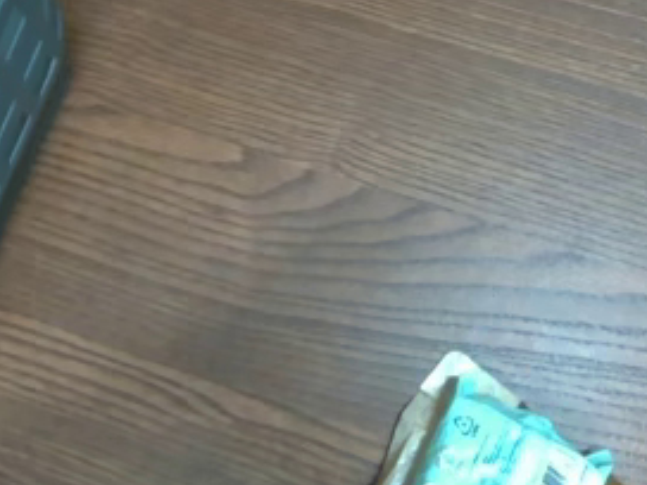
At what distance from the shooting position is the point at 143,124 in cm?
42.8

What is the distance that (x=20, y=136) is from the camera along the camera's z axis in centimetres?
38.1

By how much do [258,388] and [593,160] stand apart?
21.3 centimetres

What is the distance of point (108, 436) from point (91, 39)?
0.219 metres

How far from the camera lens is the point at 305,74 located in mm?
427

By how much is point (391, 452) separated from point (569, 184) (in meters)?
0.168

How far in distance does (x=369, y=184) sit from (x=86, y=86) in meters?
0.167

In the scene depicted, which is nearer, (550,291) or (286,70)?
(550,291)

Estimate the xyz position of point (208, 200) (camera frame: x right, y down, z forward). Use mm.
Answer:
(-62, -22, 418)

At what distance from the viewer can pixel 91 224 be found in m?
0.420

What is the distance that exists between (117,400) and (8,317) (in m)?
0.075

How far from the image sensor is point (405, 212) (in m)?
0.409

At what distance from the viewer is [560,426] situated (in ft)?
1.258

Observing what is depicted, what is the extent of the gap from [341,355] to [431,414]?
55mm

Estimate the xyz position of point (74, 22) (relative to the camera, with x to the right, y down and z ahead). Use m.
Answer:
(-0.140, -0.124, 0.442)

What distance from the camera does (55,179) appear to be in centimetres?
42.6

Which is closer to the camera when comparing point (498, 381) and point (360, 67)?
point (498, 381)

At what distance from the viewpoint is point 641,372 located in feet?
1.264

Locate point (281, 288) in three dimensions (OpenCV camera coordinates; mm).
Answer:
(-21, 25, 406)

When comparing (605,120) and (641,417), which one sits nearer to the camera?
(641,417)

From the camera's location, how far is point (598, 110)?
41.2cm
